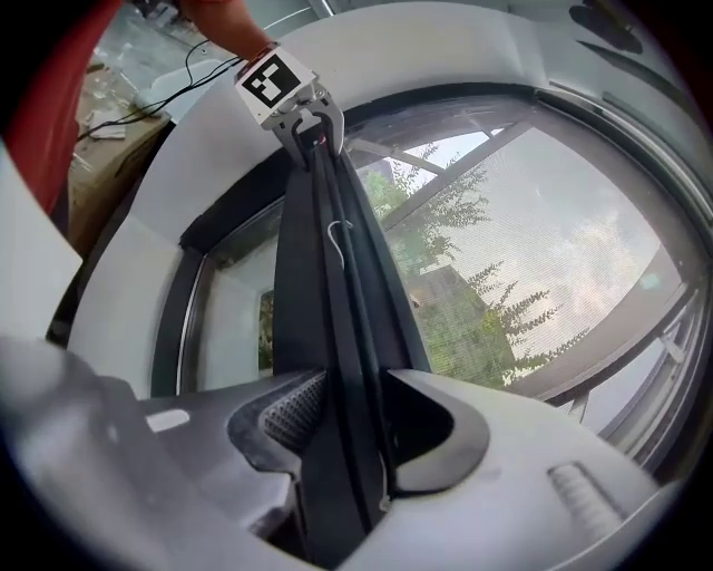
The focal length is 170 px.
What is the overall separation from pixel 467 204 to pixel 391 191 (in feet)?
0.796

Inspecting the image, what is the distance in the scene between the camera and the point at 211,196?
0.400m

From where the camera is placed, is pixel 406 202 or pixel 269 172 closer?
pixel 269 172

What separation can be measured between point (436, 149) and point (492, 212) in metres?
0.251

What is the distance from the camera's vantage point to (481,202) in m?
0.395

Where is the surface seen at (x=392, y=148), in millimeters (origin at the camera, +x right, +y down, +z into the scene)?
(102, -384, 386)

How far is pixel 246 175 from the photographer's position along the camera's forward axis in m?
0.389

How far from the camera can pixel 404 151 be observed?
39.7 centimetres

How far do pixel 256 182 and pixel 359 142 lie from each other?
0.313 metres

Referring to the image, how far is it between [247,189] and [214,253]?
1.008 ft

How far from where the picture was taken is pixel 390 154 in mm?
399

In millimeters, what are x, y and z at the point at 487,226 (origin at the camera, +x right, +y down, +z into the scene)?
(363, -167, 382)

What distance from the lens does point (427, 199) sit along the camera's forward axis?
0.513 meters

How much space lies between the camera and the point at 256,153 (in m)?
0.350

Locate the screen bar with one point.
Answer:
(330, 301)

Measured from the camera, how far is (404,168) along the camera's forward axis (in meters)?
0.447
